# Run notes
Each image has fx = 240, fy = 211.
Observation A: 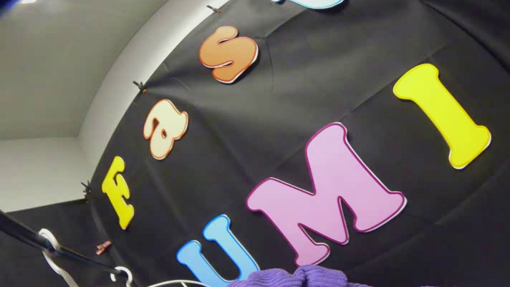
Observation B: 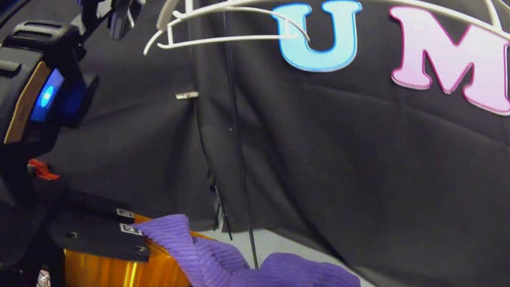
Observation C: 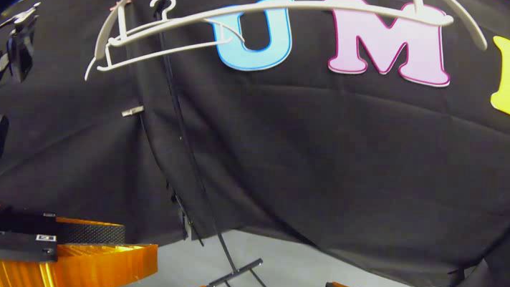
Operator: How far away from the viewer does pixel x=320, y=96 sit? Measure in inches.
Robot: 24.4
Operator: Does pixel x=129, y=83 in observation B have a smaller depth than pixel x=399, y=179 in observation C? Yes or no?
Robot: no
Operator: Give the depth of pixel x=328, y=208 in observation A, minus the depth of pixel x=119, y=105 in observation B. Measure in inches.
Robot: -15.8
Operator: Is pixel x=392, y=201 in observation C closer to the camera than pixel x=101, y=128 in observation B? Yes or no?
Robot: yes
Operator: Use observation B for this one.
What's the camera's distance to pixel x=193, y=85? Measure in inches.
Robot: 37.3
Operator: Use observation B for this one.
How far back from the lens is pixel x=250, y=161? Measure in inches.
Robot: 37.7
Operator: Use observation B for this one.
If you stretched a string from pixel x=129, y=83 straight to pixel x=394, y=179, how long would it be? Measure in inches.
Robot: 42.2
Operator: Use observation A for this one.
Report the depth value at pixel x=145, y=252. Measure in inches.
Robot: 29.9
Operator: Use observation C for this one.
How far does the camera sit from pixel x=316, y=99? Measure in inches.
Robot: 24.7
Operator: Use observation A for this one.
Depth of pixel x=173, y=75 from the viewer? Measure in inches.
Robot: 32.9
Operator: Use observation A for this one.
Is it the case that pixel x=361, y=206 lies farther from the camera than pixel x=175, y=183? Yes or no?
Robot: no
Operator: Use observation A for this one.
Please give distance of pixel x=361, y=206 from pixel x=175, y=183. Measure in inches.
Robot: 22.3
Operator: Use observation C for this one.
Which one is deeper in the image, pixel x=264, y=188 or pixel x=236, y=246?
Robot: pixel x=236, y=246
